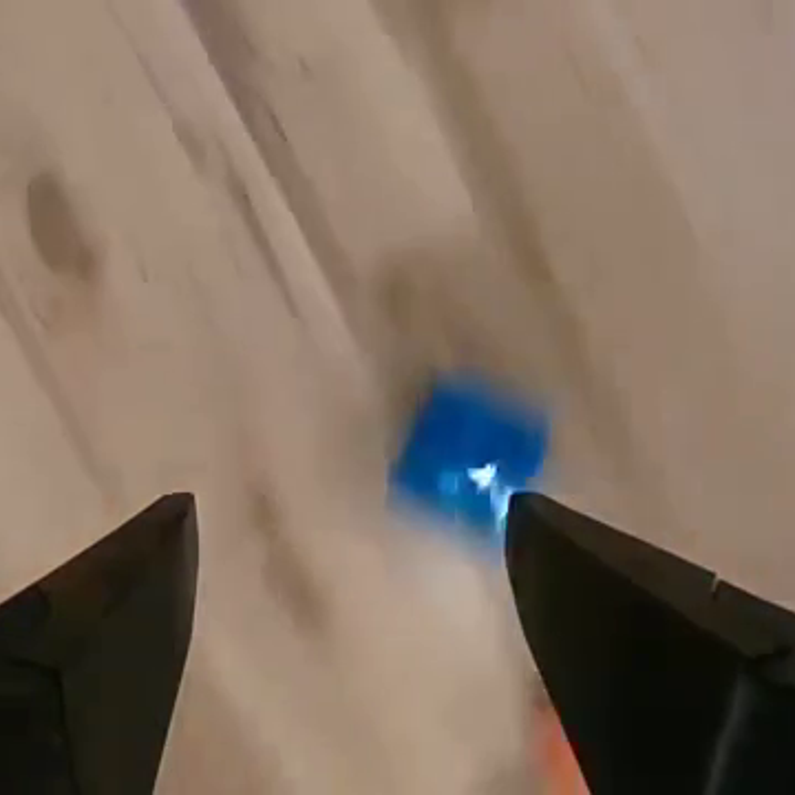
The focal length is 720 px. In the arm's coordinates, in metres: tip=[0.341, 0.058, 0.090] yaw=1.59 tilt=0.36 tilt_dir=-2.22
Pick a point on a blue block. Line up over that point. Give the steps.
Blue block: pixel (467, 451)
Spot straight below the gripper: (420, 432)
Error right in the picture ~ 0.012 m
Error up in the picture ~ -0.003 m
Picture right, in the arm's axes = (cos(yaw), sin(yaw)) = (cos(1.59), sin(1.59)) = (-0.019, 1.000)
Picture up, in the arm's axes = (-sin(yaw), cos(yaw)) = (-1.000, -0.019)
Move = error right * picture right + error up * picture up = 0.012 * (-0.019, 1.000) + (-0.003) * (-1.000, -0.019) = (0.003, 0.012) m
Goal = tip + move = (0.341, 0.058) + (0.003, 0.012) = (0.344, 0.070) m
Length of the move = sqrt(0.003**2 + 0.012**2) = 0.012 m
Lined up already (within 0.02 m)? 0.012 < 0.02, so yes
